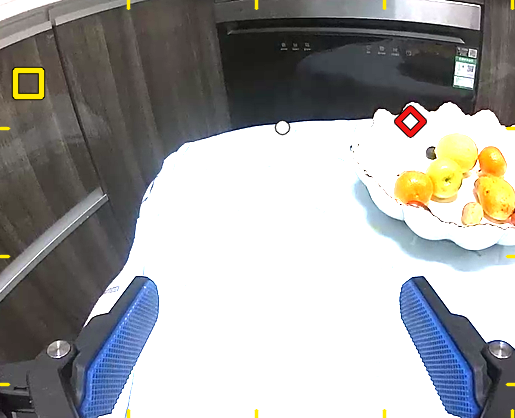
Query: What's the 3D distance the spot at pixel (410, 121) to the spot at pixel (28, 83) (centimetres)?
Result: Approx. 58.5 cm.
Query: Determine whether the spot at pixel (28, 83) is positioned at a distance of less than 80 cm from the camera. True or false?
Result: True.
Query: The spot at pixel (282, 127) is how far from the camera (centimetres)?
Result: Approx. 58.0 cm.
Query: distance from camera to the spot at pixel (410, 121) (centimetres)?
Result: Approx. 45.2 cm.
